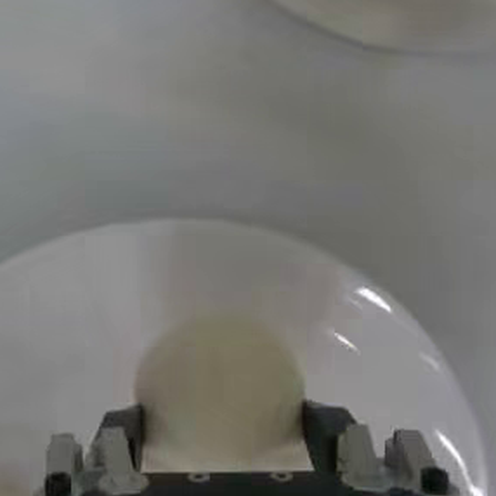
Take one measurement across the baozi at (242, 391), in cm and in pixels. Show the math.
Actual span ≈ 6.7 cm
Edge pixels: (136, 397), (304, 388)
Span in the image = √((304 - 136)² + (397 - 388)²) = 168 px
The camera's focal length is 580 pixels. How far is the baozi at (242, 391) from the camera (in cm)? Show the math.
Depth = focal length × actual span / span in the image = 580 × 6.7 / 168 = 23.1 cm
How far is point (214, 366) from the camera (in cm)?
22.9
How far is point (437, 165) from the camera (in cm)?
28.3
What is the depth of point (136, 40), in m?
0.253
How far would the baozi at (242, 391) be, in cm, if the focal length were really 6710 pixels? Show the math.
Depth = focal length × actual span / span in the image = 6710 × 6.7 / 168 = 267.6 cm
